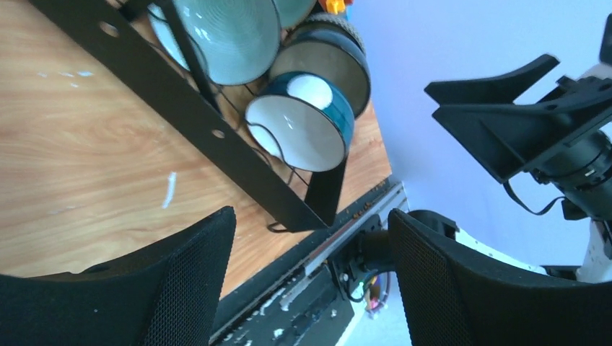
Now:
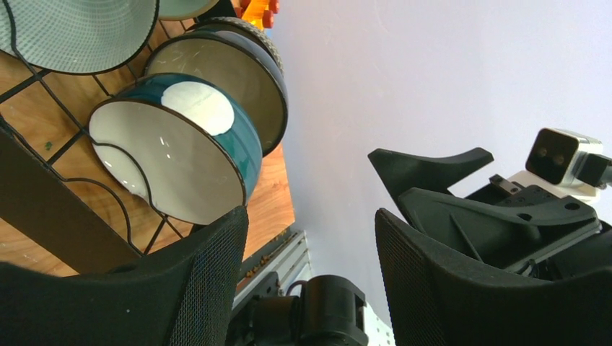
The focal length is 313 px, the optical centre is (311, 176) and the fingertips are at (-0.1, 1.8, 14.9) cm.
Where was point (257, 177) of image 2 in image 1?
[353, 135]
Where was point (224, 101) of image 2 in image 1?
[323, 84]
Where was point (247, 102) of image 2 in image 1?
[339, 79]
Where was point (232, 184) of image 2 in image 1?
[336, 141]
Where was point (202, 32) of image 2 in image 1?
[302, 36]
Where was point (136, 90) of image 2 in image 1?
[270, 89]
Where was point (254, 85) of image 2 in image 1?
[342, 66]
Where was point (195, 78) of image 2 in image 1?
[302, 71]
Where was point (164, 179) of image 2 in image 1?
[288, 143]
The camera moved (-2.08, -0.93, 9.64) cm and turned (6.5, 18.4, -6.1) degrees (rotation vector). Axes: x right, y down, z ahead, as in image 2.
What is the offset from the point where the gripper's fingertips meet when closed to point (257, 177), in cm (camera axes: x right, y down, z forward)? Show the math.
Same point in image 1: (353, 135)
Lens distortion: small
Corrected for the turn = (353, 135) rotated by (-6.5, -18.4, 6.1) degrees = (254, 170)
Shift in y = 170 - 177 = -7 px, too small to triangulate
Estimated depth ~ 22.2 cm
Right of the camera = (x - centre x) * depth / focal length = (257 - 311) * 22.2 / 313 = -3.8 cm
Down from the camera = (y - centre y) * depth / focal length = (177 - 176) * 22.2 / 313 = 0.1 cm
Offset = (right, down, depth) - fingertips = (-3.8, 0.1, 22.2) - (-0.1, 1.8, 14.9) = (-3.7, -1.7, 7.3) cm
If I closed now, would that point be between the fingertips? no
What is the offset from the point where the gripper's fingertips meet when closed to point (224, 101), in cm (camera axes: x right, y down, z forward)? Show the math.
Same point in image 1: (323, 84)
Lens distortion: small, but there's too little parallax to triangulate reliably
Estimated depth ~ 19.3 cm
Right of the camera = (x - centre x) * depth / focal length = (224 - 311) * 19.3 / 313 = -5.4 cm
Down from the camera = (y - centre y) * depth / focal length = (101 - 176) * 19.3 / 313 = -4.6 cm
Offset = (right, down, depth) - fingertips = (-5.4, -4.6, 19.3) - (-0.1, 1.8, 14.9) = (-5.3, -6.4, 4.4) cm
If I closed now, would that point be between the fingertips? no
